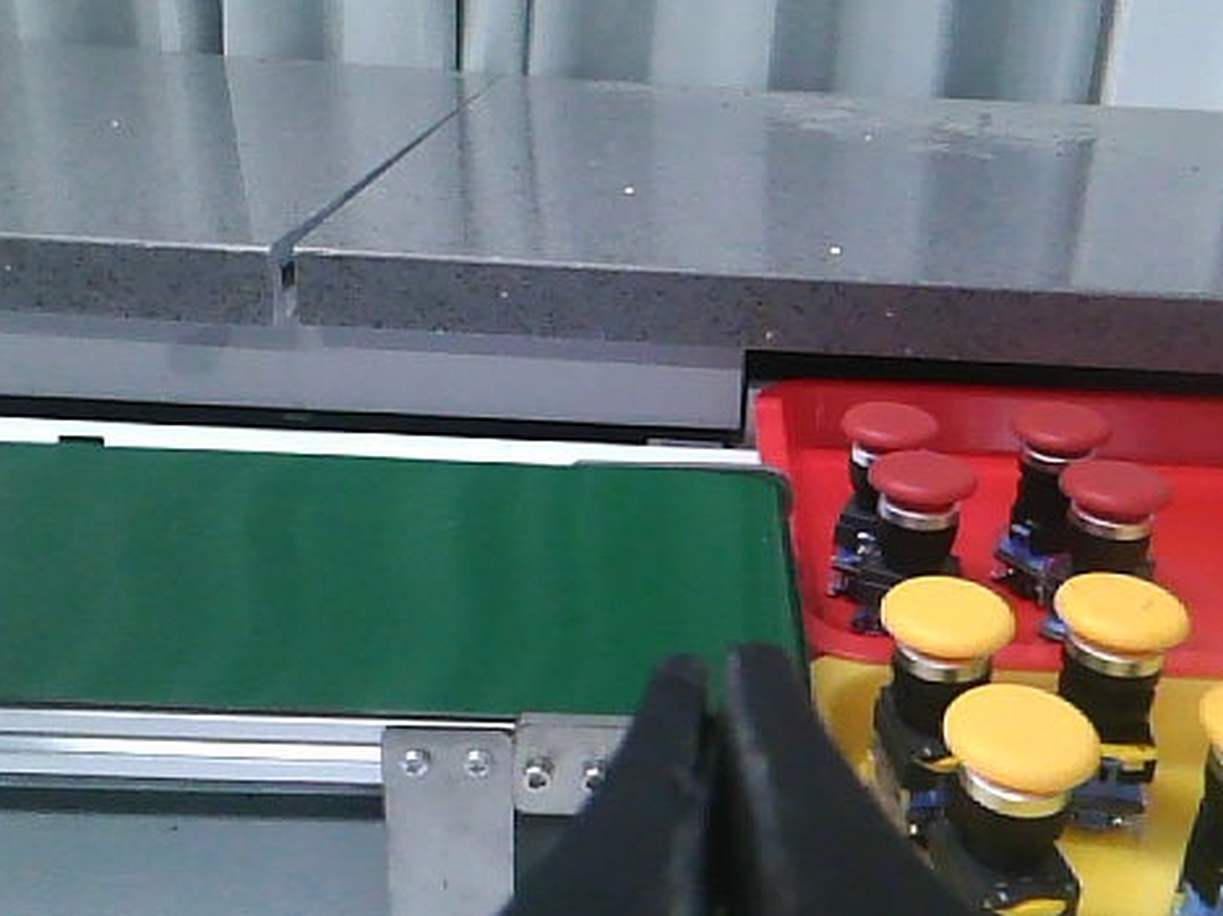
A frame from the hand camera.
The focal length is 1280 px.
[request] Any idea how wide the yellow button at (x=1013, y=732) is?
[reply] 1.4 inches
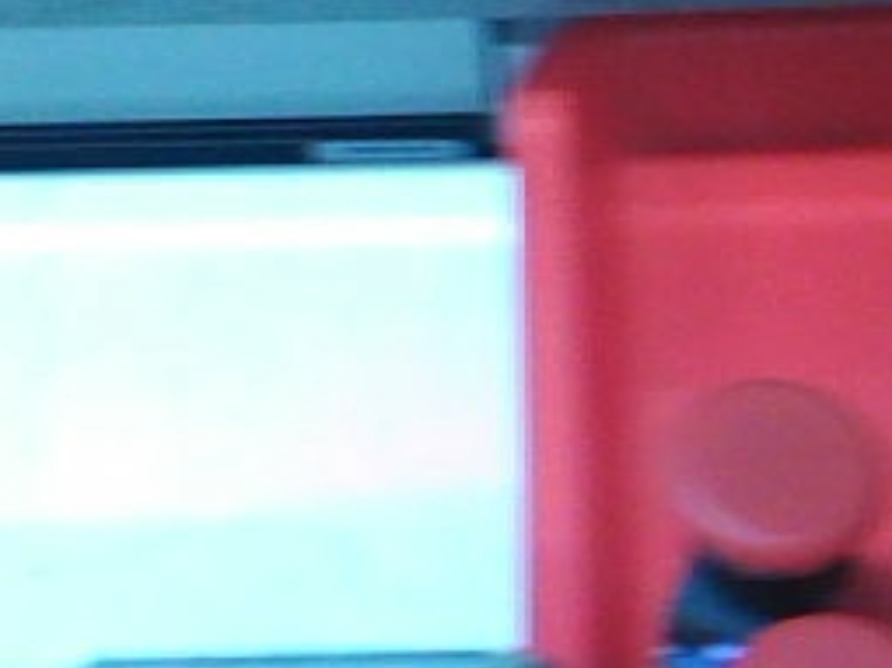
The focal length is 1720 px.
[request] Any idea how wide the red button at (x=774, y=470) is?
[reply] 1.4 inches
